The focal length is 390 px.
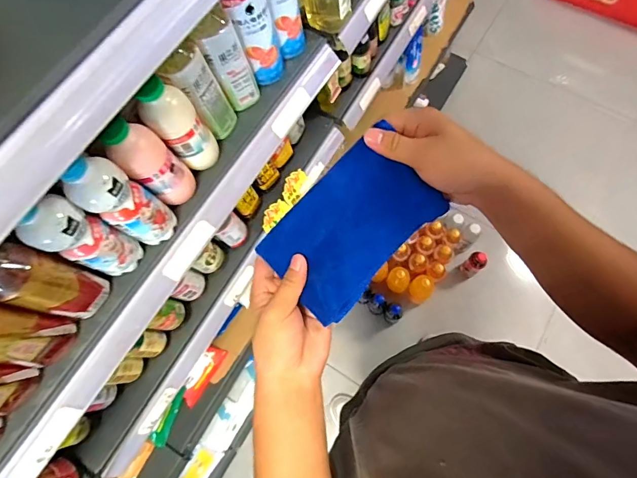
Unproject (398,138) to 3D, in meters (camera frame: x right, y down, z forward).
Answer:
(0.076, -0.095, 0.356)

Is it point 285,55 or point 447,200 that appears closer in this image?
point 447,200

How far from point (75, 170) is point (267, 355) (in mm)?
294

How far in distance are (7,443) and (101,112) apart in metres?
0.46

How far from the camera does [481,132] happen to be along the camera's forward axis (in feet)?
6.90

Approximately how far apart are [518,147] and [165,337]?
197.5cm

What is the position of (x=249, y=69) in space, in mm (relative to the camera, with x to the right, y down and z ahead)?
(-105, -266, 610)

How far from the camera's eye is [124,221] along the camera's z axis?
52.8cm

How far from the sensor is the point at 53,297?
0.51m

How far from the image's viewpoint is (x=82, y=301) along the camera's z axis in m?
0.56

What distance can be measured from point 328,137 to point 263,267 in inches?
23.71

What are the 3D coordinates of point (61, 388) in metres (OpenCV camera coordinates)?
(-0.339, 0.196, 0.568)

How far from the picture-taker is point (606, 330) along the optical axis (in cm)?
37.7

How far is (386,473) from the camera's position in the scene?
1.138 ft

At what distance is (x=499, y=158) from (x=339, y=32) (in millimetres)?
492

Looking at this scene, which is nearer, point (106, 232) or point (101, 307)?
point (106, 232)

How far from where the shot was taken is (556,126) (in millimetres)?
1803

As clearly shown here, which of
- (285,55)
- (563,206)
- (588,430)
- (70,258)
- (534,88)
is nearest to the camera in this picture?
(588,430)

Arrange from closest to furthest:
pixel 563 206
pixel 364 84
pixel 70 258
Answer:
pixel 563 206, pixel 70 258, pixel 364 84

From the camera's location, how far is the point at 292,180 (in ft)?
2.89

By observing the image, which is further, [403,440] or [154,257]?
[154,257]

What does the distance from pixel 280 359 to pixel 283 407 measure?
0.04 metres

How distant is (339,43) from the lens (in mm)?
705
